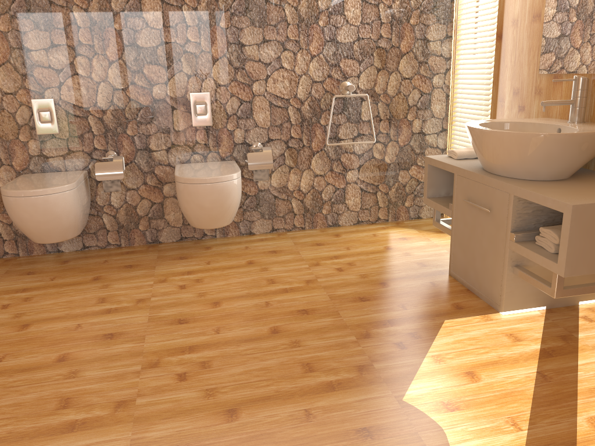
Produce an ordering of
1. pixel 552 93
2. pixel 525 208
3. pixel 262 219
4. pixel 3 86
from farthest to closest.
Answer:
pixel 262 219 → pixel 3 86 → pixel 552 93 → pixel 525 208

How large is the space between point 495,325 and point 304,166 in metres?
1.65

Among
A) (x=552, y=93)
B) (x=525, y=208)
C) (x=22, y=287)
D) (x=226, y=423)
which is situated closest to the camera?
(x=226, y=423)

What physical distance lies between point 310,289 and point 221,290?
44cm

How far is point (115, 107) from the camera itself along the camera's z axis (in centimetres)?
302

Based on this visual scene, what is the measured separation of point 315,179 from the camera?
339cm

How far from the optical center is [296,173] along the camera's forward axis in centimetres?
336

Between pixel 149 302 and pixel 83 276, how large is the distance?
1.93 feet

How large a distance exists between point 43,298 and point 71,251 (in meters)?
0.69

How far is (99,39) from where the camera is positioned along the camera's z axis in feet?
9.53

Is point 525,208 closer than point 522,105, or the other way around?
point 525,208

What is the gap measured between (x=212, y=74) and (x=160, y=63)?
0.99 ft

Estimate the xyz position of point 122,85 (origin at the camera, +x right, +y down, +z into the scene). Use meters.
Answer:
(-1.02, -0.80, 3.00)

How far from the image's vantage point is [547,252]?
1.97 metres

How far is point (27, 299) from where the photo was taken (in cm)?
254

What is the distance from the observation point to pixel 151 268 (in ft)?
9.52

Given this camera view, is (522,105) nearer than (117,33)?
Yes

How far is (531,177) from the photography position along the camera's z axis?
2130mm

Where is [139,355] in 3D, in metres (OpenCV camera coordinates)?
(-0.61, 0.51, 1.99)

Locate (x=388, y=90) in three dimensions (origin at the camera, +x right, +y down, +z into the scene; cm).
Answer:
(59, -86, 334)

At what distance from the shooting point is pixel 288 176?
3351mm

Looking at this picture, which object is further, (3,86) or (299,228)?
(299,228)

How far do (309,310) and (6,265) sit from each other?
6.26ft
